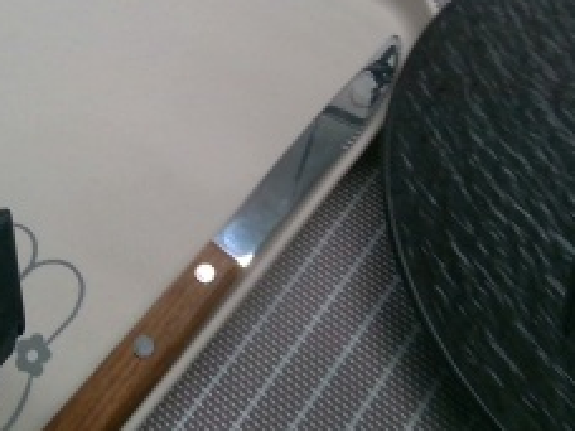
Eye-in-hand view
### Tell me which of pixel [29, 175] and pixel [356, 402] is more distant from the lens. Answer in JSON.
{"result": "pixel [29, 175]"}

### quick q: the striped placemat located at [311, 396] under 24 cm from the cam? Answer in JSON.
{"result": true}

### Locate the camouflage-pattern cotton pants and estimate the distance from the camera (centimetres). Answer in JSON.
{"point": null, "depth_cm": null}

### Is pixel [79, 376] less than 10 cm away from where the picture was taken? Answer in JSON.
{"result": false}

